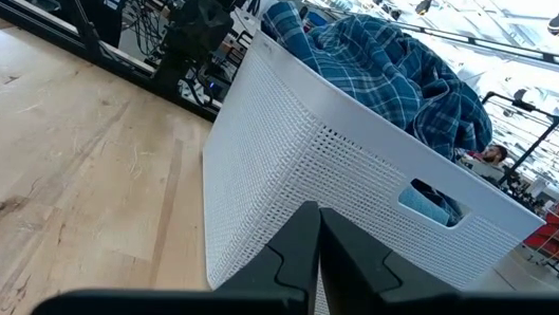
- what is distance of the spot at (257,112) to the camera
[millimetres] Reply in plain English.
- Roughly 379 millimetres.
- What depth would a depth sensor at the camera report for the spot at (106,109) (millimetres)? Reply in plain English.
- Around 538 millimetres.
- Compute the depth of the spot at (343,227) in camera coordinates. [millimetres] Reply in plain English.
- Looks like 86 millimetres.
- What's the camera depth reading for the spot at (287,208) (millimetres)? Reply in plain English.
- Roughly 283 millimetres from the viewpoint.
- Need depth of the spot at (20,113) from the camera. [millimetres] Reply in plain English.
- Looks like 404 millimetres.
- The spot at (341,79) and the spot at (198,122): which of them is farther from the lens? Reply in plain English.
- The spot at (198,122) is farther.
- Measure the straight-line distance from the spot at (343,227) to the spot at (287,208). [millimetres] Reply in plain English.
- Approximately 200 millimetres.
